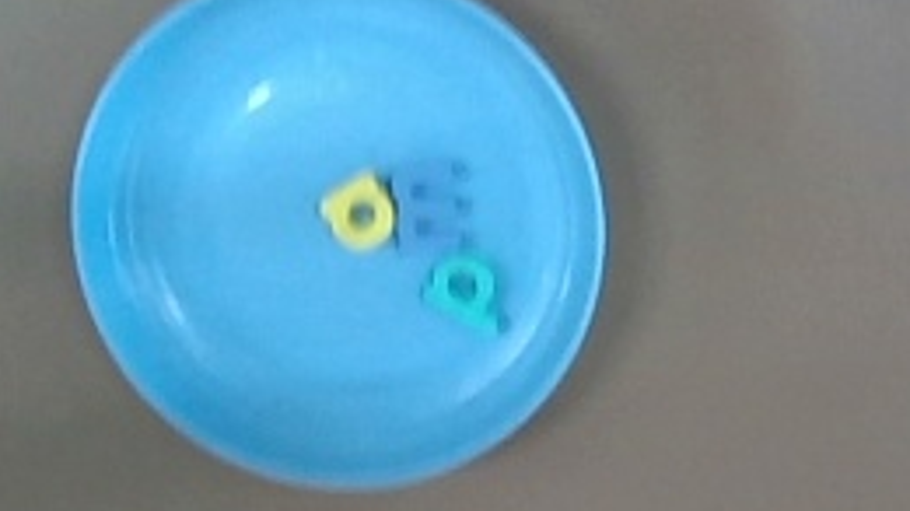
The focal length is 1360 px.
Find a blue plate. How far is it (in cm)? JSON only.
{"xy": [337, 176], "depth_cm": 51.7}
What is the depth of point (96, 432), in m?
0.54
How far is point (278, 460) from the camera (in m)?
0.53
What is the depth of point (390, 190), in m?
0.52
